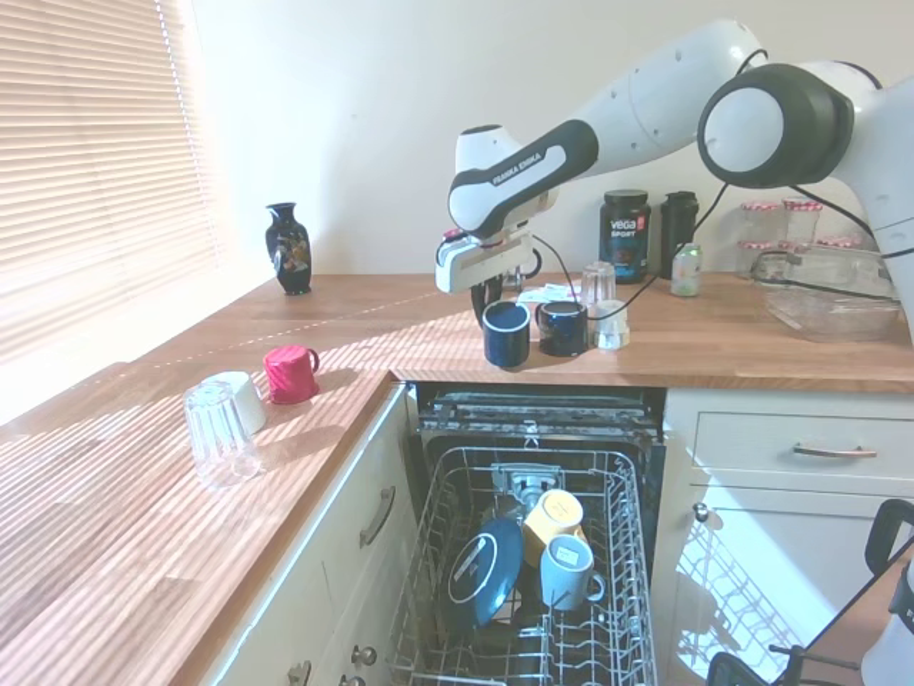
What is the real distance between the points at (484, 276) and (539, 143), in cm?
33.1
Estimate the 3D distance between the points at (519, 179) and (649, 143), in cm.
16.1
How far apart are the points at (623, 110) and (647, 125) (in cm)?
3.2
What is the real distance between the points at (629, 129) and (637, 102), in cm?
2.9
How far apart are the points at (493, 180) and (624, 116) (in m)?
0.184
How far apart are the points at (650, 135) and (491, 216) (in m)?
0.226
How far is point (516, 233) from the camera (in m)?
0.977
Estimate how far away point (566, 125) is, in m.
0.658
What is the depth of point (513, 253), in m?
1.008
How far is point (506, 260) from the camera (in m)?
1.004
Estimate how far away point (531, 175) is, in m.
0.703
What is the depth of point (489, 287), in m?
1.025
